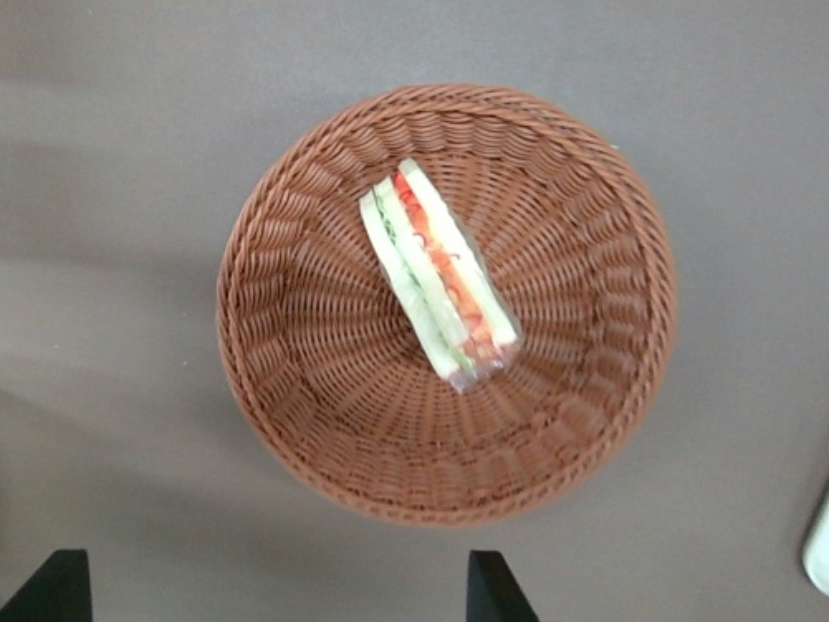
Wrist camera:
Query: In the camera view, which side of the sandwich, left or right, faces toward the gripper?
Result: left
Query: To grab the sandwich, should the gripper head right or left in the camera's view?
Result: right
